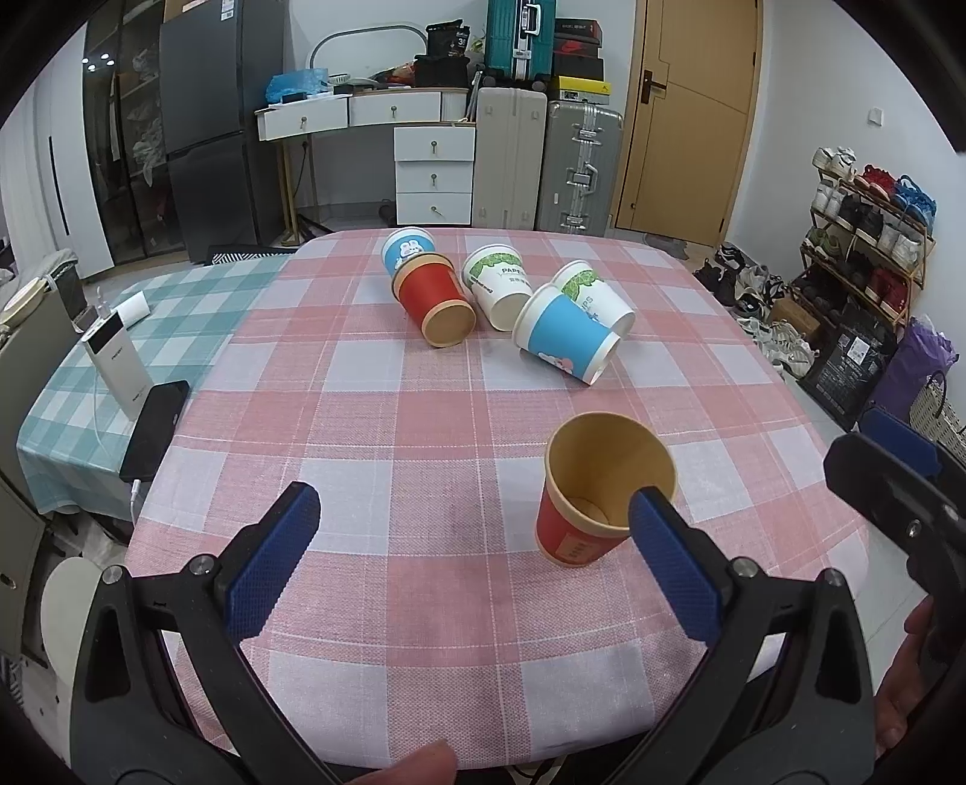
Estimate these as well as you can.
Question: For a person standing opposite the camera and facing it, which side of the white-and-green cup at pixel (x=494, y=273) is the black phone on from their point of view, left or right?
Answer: right

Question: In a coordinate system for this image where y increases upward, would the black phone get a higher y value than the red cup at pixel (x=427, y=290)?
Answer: no

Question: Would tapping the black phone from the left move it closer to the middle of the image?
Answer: yes

